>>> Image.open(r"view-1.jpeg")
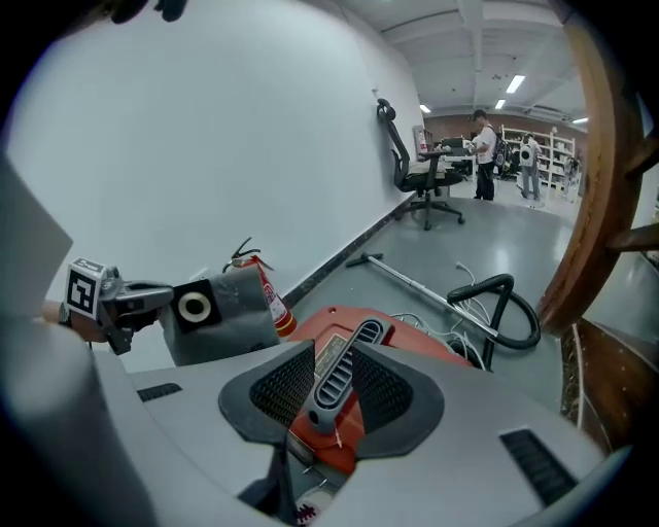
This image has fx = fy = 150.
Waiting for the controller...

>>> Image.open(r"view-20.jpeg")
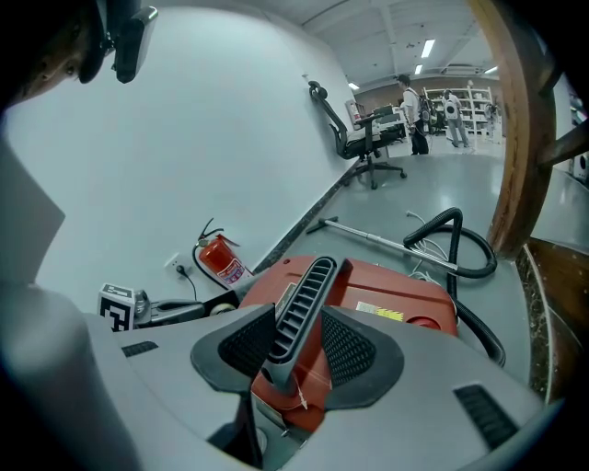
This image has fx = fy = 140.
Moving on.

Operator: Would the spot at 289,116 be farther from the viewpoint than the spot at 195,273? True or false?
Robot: true
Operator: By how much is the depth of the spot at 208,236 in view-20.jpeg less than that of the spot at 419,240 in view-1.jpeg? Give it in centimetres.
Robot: 58.1 centimeters
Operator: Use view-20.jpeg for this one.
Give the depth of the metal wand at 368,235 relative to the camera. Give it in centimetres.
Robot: 66.4 centimeters
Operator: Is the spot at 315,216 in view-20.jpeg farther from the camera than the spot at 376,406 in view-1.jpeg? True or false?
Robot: true
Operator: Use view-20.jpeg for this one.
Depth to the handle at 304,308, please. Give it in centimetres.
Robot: 10.5 centimeters
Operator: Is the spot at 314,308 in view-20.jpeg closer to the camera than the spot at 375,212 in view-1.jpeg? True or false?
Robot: true
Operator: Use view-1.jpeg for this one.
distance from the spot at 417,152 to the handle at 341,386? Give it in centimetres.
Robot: 278.8 centimeters
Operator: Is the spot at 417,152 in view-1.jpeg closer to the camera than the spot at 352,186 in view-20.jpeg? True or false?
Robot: false
